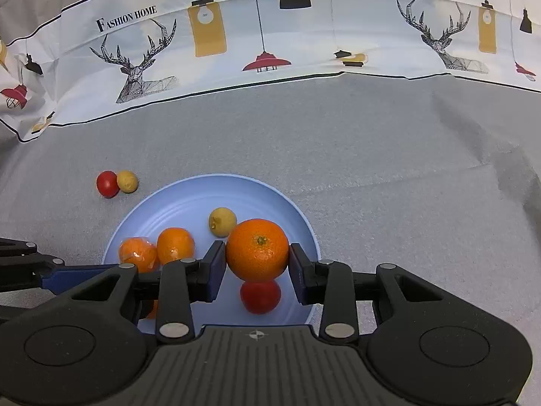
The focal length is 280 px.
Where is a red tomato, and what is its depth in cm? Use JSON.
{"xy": [260, 296], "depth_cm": 20.0}
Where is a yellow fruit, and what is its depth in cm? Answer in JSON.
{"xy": [127, 181], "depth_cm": 30.8}
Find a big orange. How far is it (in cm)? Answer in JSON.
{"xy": [257, 249], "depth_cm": 13.5}
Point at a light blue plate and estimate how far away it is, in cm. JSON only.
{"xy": [290, 213], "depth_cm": 24.6}
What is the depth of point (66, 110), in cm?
44.6
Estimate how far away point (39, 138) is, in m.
0.407
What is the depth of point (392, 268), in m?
0.090
